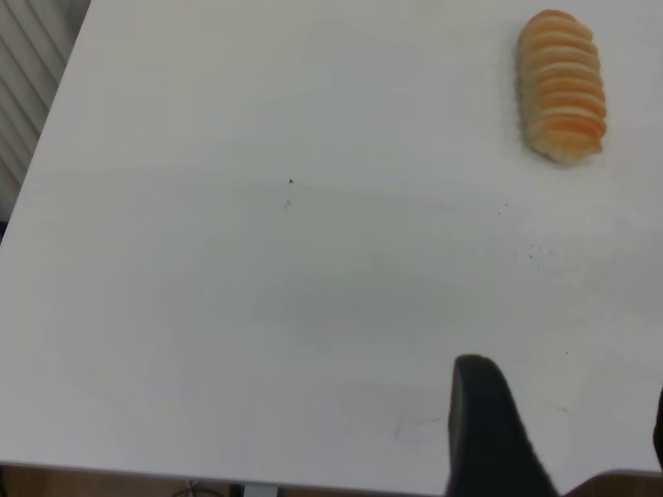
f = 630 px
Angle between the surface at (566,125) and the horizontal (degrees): 17
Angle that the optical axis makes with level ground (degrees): 62
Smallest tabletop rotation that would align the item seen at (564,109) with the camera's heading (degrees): 6
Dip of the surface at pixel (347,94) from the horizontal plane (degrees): 0
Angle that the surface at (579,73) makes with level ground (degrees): 12
